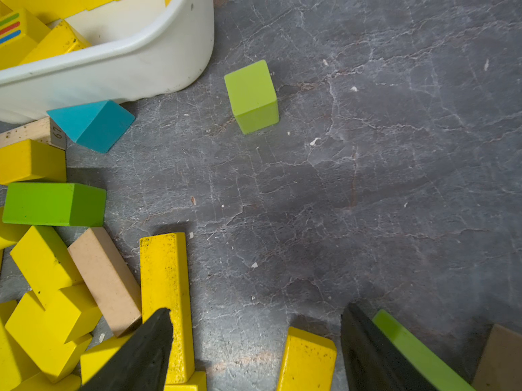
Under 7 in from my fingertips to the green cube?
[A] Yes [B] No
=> A
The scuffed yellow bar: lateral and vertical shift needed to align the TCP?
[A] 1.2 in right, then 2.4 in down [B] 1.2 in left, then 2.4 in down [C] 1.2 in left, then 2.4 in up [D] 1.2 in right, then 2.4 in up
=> A
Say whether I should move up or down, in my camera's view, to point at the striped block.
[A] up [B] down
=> A
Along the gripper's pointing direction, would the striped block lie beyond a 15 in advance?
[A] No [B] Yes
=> A
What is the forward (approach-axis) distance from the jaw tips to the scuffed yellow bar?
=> 0.7 in
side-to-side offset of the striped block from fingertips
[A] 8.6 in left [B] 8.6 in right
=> A
